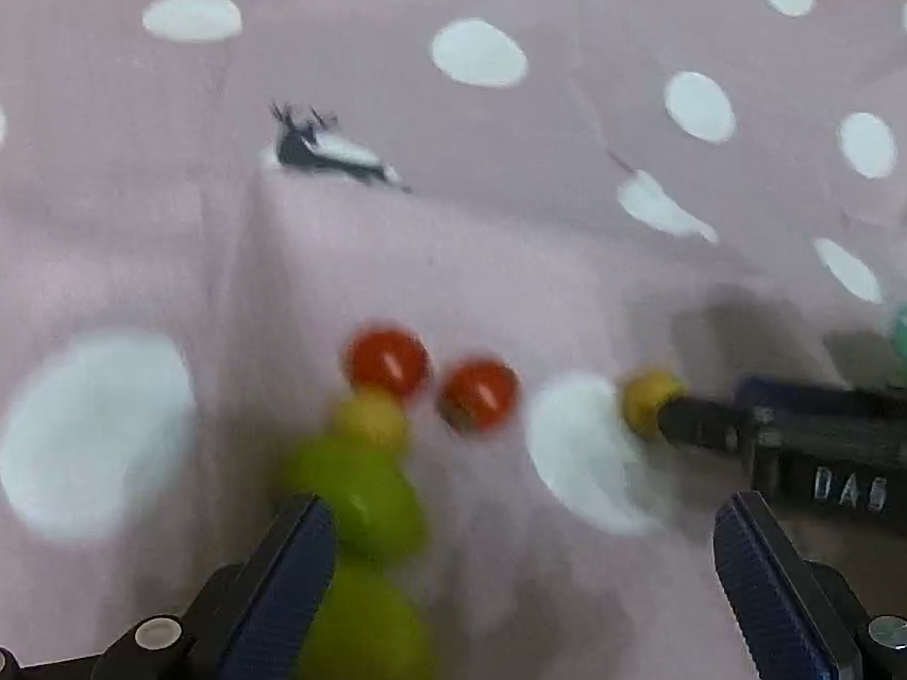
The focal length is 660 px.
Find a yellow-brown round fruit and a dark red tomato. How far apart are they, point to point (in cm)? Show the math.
Yellow-brown round fruit: at (645, 391), depth ≈ 26.5 cm
Dark red tomato: at (386, 357), depth ≈ 21.5 cm
Difference across the image ≈ 9.6 cm
Depth difference = 26.5 − 21.5 = 5.0 cm
Straight-line distance = √(difference across the image² + depth difference²) = √(9.6² + 5.0²) = 10.8 cm
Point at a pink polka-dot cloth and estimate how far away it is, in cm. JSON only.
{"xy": [208, 55], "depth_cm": 33.1}
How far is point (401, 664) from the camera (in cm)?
14.4
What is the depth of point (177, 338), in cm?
17.8
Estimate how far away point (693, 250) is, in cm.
33.6
